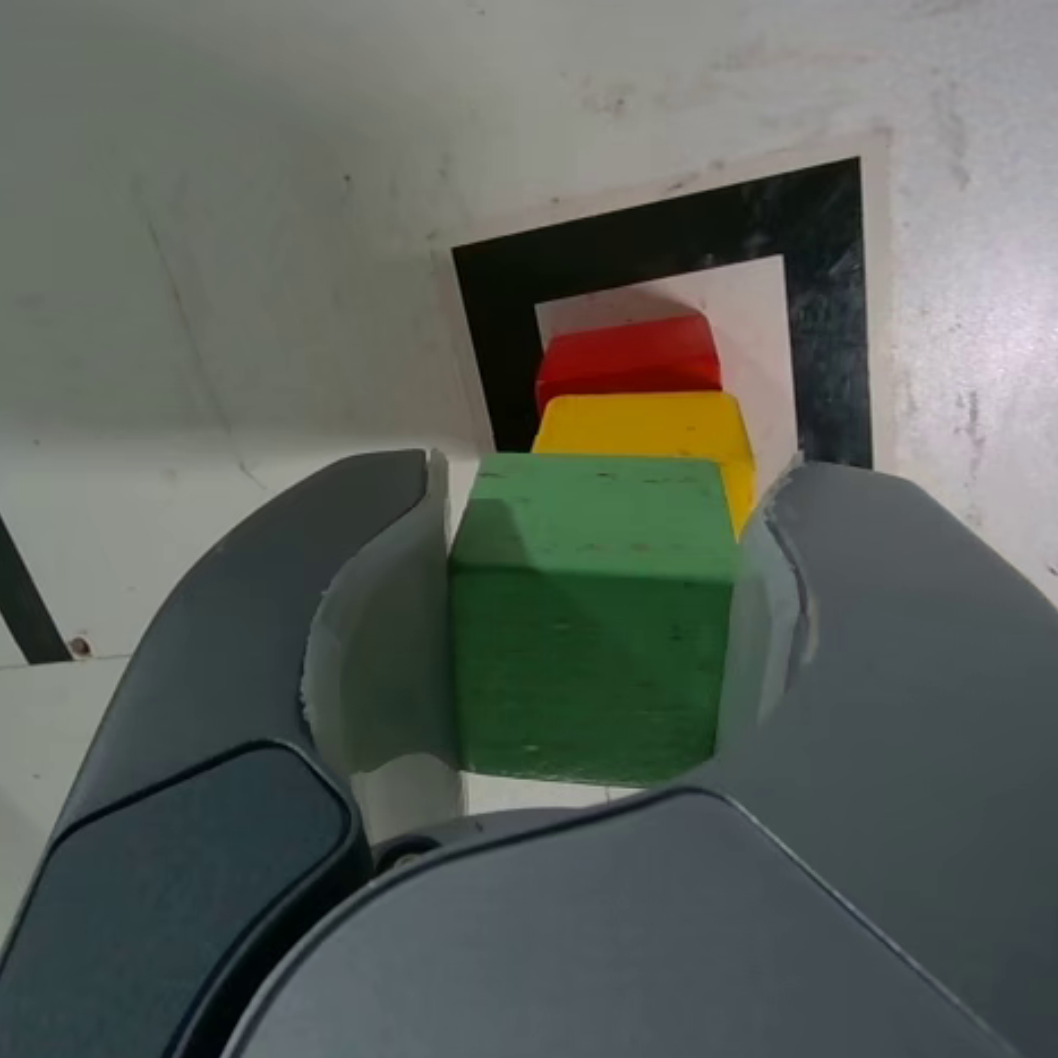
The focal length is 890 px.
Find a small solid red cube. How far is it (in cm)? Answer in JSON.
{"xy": [658, 356], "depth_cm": 19.6}
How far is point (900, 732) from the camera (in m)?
0.064
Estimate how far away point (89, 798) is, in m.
0.072
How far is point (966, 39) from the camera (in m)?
0.185
